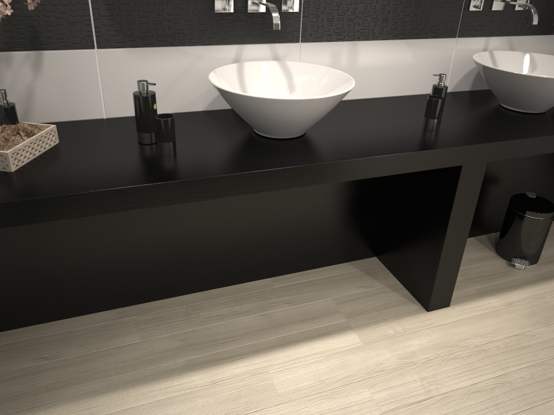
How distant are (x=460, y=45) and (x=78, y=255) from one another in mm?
2078

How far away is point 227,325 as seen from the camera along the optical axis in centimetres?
213

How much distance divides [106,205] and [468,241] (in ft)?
7.07

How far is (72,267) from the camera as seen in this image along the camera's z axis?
2027mm

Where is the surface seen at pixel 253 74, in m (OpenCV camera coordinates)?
(-0.10, -0.50, 2.04)

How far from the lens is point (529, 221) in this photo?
249 centimetres

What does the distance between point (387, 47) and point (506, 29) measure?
712 millimetres

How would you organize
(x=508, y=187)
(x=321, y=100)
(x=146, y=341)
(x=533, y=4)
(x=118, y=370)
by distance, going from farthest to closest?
(x=508, y=187)
(x=533, y=4)
(x=146, y=341)
(x=118, y=370)
(x=321, y=100)

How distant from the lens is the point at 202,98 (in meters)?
2.09

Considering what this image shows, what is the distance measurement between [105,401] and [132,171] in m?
0.88

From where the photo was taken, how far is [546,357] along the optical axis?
6.67 feet

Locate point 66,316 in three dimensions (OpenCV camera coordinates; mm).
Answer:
(-931, 552, 2123)

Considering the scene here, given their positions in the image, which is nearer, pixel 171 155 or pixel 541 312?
pixel 171 155

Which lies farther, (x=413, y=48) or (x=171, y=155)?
(x=413, y=48)

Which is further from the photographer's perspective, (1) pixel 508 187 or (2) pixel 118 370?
(1) pixel 508 187

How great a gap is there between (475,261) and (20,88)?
7.75 feet

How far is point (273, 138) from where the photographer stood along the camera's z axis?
1.85 m

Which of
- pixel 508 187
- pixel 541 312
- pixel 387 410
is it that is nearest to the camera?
pixel 387 410

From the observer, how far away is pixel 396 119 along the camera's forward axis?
2.11m

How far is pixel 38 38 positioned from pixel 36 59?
78 mm

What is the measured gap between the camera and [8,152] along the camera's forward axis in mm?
1481

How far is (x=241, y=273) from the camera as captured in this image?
93.0 inches

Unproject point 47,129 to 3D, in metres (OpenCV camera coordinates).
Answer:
(-0.80, -0.22, 1.66)
